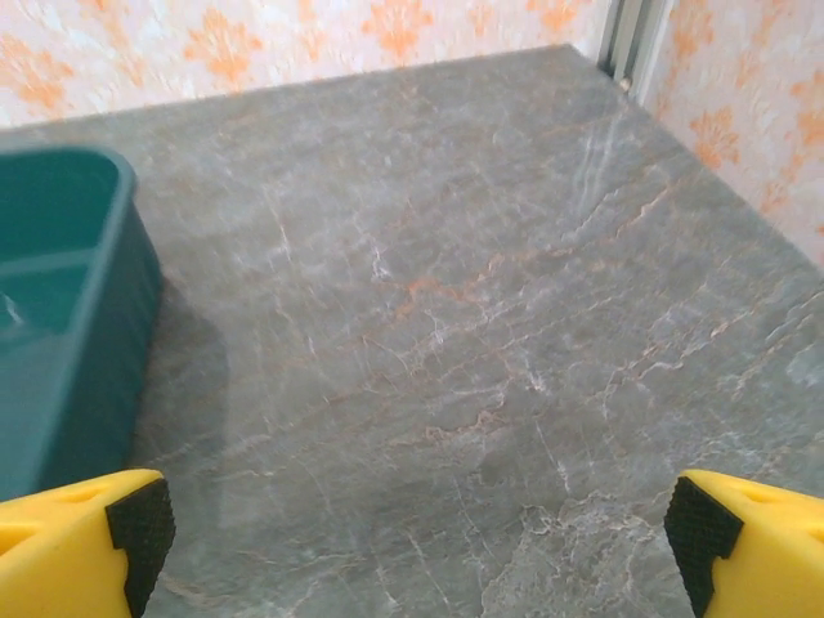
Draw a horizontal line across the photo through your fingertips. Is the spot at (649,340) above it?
Yes.

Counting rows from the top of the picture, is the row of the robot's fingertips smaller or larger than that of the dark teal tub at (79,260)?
The row number is larger for the robot's fingertips.

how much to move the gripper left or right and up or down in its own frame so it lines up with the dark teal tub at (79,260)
Move 7.6 inches to the left and 1.2 inches down.

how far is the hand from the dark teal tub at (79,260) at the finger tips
10.9 inches from the fingertips.

